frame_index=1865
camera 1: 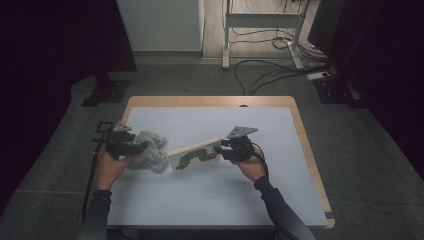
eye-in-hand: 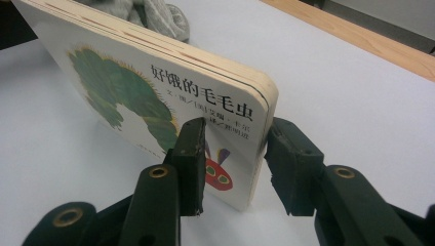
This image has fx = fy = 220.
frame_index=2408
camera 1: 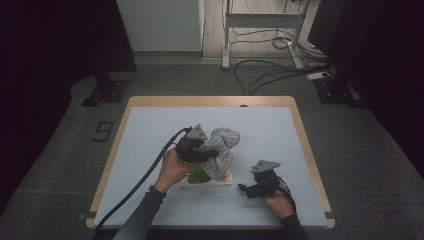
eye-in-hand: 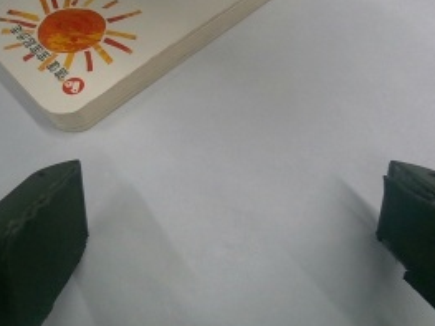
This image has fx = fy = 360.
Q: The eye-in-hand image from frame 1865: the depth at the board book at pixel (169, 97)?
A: 10.0 cm
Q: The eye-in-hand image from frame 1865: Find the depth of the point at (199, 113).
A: 9.6 cm
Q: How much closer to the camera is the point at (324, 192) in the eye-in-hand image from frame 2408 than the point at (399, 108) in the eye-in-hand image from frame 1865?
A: 12.4 cm
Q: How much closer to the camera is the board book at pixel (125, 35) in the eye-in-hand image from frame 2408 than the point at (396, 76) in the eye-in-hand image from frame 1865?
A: 14.4 cm
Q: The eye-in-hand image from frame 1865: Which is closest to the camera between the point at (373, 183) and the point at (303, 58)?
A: The point at (373, 183)
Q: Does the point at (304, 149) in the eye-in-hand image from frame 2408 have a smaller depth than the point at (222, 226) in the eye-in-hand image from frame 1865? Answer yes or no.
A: Yes
